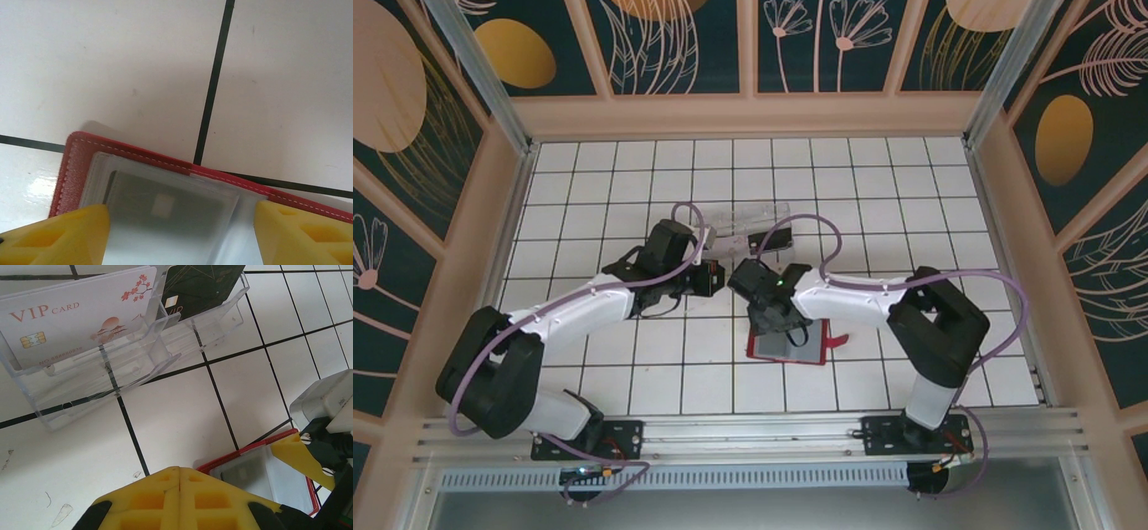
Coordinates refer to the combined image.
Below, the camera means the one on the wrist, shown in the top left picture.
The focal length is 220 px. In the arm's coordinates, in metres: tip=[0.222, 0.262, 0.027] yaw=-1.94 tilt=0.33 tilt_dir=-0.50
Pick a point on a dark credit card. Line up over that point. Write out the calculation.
Dark credit card: pixel (165, 201)
Going straight down, the gripper lands at: (180, 206)
Error right in the image ≈ -0.006 m
Error up in the image ≈ 0.003 m
Image right, in the arm's axes = (cos(yaw), sin(yaw)) = (cos(-1.94), sin(-1.94)) = (-0.361, -0.933)
Image up, in the arm's axes = (-sin(yaw), cos(yaw)) = (0.933, -0.361)
Move = error right · image right + error up · image up = -0.006 · (-0.361, -0.933) + 0.003 · (0.933, -0.361) = (0.005, 0.005) m
Goal = tip + move = (0.222, 0.262) + (0.005, 0.005) = (0.227, 0.267) m
Length of the move = √(0.005² + 0.005²) = 0.007 m
Lined up to begin with (within 0.02 m)? 0.007 < 0.02, so yes
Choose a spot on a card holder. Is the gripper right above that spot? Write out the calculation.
Card holder: pixel (138, 154)
Going straight down, the gripper lands at: (180, 206)
Error right in the image ≈ -0.019 m
Error up in the image ≈ 0.024 m
Image right, in the arm's axes = (cos(yaw), sin(yaw)) = (cos(-1.94), sin(-1.94)) = (-0.361, -0.933)
Image up, in the arm's axes = (-sin(yaw), cos(yaw)) = (0.933, -0.361)
Move = error right · image right + error up · image up = -0.019 · (-0.361, -0.933) + 0.024 · (0.933, -0.361) = (0.029, 0.009) m
Goal = tip + move = (0.222, 0.262) + (0.029, 0.009) = (0.251, 0.271) m
Length of the move = √(0.029² + 0.009²) = 0.030 m
Lined up (within 0.02 m)? 0.030 ≥ 0.02, so no
